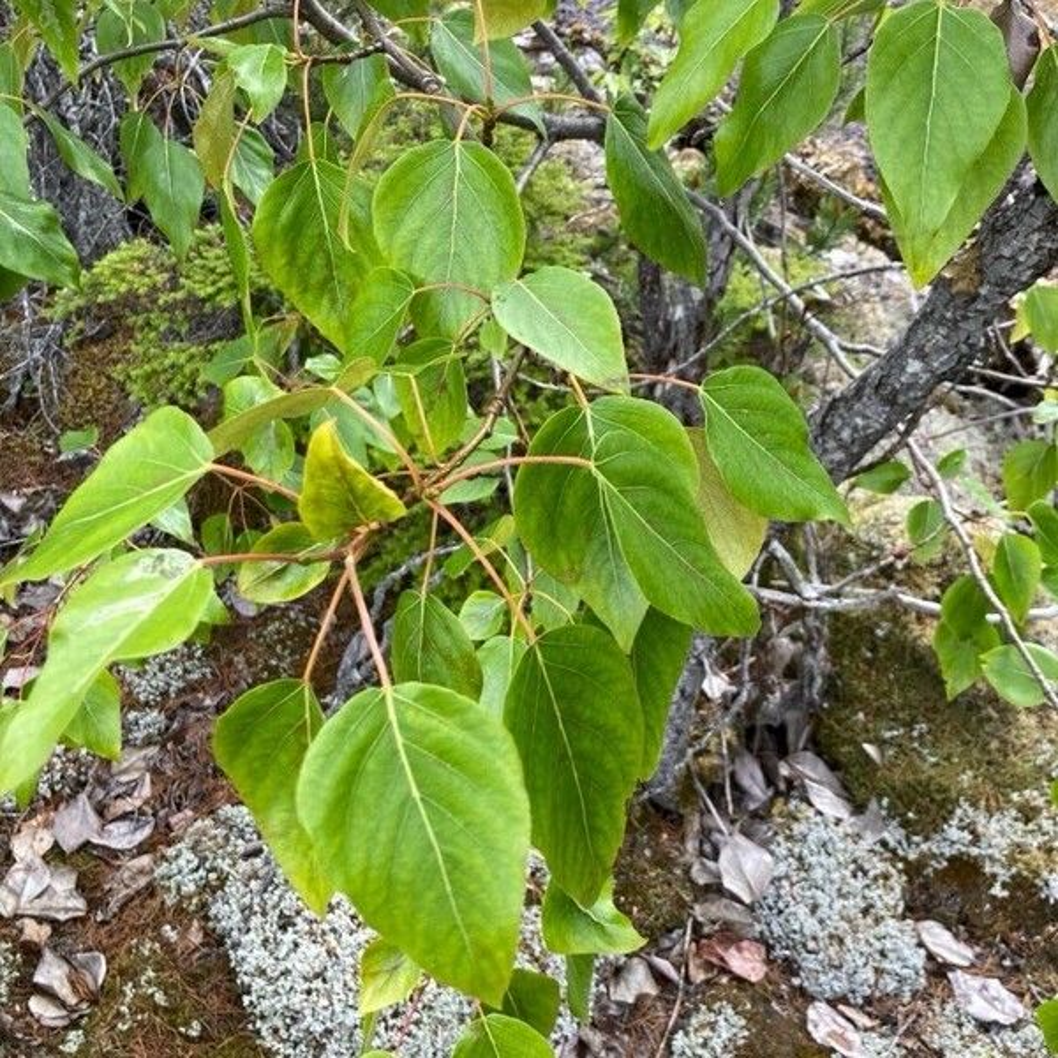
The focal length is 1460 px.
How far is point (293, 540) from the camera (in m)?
0.494
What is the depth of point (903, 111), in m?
0.466
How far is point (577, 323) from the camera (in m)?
0.494
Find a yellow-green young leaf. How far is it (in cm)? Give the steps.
Pixel: (425, 829)
Edges: (372, 688), (492, 1002)
Size in pixels = sqrt((492 - 372)^2 + (1002 - 688)^2) = 336 px
True size: about 10.0 cm
Distance from the camera = focal length * true size / size in pixels = 1460 * 10.0 / 336 = 43.5 cm
